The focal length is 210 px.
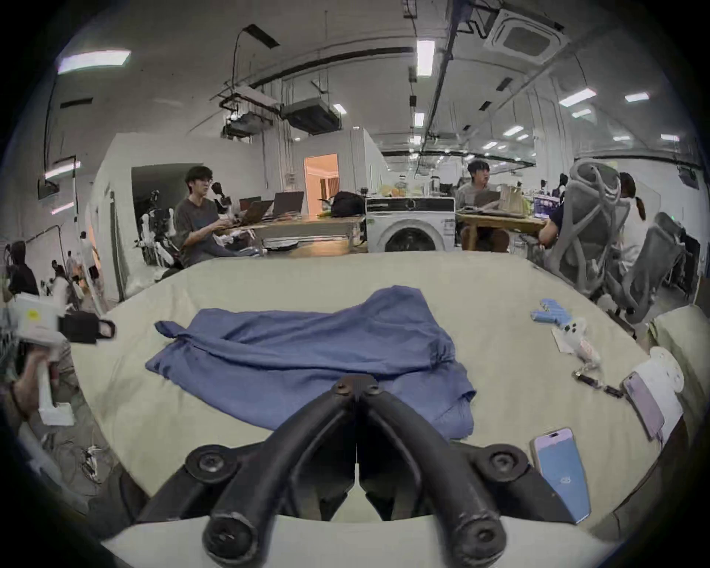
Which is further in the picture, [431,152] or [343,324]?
[431,152]

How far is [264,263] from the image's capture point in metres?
1.054

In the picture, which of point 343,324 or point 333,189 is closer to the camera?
point 343,324

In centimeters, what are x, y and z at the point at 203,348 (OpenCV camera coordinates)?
(-32.0, 13.7, 35.7)

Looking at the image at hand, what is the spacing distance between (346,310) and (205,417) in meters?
0.344

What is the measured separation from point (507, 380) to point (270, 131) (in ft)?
23.677

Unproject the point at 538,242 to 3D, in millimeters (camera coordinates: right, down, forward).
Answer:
(1199, -274, 1013)

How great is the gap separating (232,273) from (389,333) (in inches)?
34.66

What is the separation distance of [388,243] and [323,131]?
5922mm

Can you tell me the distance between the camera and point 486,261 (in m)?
0.839

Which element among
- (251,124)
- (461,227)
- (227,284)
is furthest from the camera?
(251,124)

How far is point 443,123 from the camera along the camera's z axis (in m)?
6.160

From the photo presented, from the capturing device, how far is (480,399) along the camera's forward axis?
0.788 ft

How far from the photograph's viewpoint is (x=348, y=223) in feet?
3.978

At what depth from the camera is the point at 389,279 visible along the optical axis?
713 millimetres

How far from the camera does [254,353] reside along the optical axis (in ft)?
1.165

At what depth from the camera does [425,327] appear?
1.302ft

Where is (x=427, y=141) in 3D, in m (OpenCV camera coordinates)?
(2.821, -5.578, 6.685)

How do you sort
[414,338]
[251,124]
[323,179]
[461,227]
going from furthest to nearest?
[323,179] → [251,124] → [461,227] → [414,338]

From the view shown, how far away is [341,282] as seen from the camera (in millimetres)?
721

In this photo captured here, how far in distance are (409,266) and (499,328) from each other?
49.0 centimetres

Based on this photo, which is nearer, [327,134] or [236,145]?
[236,145]

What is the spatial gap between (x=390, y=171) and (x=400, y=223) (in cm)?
746.6
